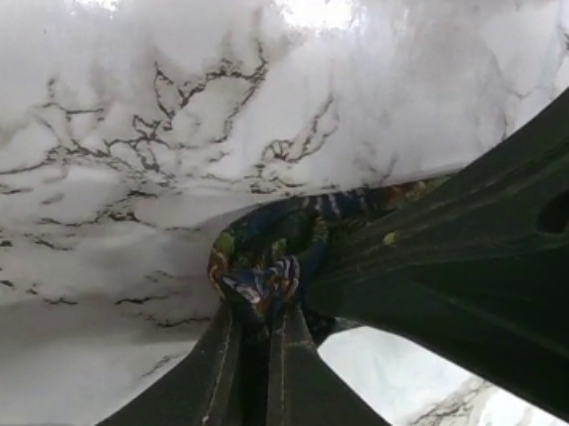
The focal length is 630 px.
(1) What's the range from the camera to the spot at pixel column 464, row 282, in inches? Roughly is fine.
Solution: 6 in
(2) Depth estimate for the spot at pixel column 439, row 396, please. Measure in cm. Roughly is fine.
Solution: 24 cm
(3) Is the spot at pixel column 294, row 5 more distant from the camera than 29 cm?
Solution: No
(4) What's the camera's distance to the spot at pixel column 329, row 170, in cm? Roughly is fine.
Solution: 18 cm
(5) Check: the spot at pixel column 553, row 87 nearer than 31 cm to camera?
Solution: Yes
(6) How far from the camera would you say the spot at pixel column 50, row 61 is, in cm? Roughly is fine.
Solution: 14 cm
